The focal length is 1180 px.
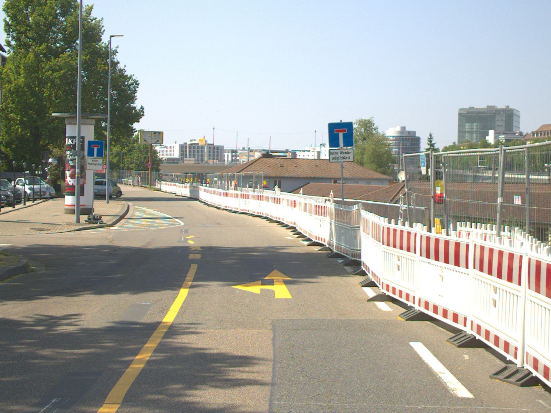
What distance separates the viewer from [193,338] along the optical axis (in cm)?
1208

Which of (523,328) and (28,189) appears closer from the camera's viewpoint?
(523,328)

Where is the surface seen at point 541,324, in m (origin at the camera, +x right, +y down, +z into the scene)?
(2.07, 0.91, 9.21)

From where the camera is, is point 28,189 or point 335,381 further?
point 28,189

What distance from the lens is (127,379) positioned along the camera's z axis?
9322mm

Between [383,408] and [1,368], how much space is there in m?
3.61

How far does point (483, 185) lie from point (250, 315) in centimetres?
318

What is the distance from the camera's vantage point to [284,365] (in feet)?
33.4

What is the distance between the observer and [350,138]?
2781cm

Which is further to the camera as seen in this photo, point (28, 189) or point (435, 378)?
point (28, 189)

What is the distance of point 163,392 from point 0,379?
1.53 metres

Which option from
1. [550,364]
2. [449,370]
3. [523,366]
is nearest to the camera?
[550,364]

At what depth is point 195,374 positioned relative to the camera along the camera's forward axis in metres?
9.68

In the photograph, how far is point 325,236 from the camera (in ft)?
93.1

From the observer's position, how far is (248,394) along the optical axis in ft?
28.5

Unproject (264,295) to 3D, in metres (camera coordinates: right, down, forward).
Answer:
(-0.16, 1.26, 16.72)

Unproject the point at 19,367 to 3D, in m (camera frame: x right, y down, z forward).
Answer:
(-2.22, 1.39, 10.21)

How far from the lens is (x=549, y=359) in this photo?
8918mm

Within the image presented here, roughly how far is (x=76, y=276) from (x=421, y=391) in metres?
12.4

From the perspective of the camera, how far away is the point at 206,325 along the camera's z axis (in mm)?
13271

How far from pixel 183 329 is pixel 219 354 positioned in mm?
2052

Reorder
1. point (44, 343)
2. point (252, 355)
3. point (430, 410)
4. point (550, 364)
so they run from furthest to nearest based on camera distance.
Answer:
1. point (44, 343)
2. point (252, 355)
3. point (550, 364)
4. point (430, 410)

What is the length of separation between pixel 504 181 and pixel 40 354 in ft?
17.7
